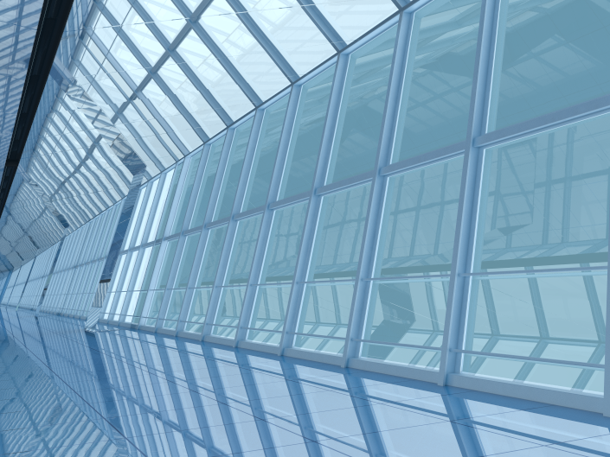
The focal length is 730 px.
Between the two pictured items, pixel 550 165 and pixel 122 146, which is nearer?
pixel 122 146

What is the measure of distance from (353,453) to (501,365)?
38.8m

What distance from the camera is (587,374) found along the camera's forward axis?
1785 inches

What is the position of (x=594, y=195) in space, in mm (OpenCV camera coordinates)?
(18131, -2148, 47251)

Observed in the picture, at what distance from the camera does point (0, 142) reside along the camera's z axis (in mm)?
12953

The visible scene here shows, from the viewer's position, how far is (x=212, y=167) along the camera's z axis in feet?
117

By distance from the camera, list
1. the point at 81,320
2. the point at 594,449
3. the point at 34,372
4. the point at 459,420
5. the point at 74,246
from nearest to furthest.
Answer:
the point at 594,449, the point at 459,420, the point at 34,372, the point at 81,320, the point at 74,246

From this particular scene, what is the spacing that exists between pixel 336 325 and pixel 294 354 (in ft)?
75.8

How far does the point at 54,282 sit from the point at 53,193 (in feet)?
55.2

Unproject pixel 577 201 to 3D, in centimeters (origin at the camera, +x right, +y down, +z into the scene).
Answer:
(1680, -175, 4663)

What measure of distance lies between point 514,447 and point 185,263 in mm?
29372

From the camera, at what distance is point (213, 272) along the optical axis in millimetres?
31480

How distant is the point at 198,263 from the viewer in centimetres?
1665

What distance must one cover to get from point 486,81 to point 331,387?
3.44 meters

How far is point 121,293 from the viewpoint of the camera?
20.4m

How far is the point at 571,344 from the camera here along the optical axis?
44974 millimetres

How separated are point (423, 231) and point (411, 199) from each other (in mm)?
1660

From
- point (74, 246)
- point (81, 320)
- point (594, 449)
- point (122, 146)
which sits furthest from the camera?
point (74, 246)

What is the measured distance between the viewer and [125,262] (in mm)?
20467

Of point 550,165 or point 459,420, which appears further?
point 550,165

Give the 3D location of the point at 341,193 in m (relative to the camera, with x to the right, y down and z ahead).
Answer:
(1.71, -1.71, 35.36)

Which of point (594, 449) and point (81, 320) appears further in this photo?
point (81, 320)

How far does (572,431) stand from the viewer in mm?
4990
